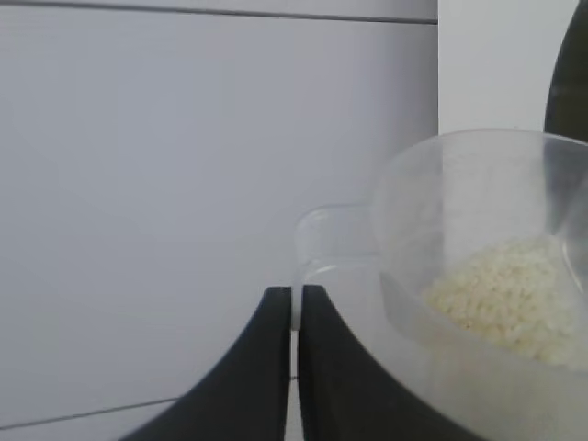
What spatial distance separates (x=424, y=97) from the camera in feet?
1.89

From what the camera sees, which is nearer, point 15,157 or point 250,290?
point 15,157

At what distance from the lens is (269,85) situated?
517 mm

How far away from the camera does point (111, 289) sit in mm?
486

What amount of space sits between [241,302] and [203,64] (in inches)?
10.13

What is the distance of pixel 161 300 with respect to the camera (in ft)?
1.65

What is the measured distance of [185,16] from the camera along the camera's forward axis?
471mm

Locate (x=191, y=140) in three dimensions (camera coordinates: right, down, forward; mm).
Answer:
(-113, -71, 495)

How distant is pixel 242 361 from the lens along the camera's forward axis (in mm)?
84

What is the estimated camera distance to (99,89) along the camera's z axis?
0.45m

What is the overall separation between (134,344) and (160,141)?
21.3 cm

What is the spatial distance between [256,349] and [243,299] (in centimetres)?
45.0

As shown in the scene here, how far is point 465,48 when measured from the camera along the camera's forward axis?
1.390 feet

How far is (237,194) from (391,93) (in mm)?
219

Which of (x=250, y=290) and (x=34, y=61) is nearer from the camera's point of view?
(x=34, y=61)

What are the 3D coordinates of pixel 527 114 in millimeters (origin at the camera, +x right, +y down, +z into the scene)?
(172, -71, 360)

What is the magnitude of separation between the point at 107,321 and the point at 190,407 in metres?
0.46

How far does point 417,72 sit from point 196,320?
384 mm

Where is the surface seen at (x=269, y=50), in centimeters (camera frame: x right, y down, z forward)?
(-3.2, -17.1, 51.2)

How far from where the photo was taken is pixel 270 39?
0.51 m
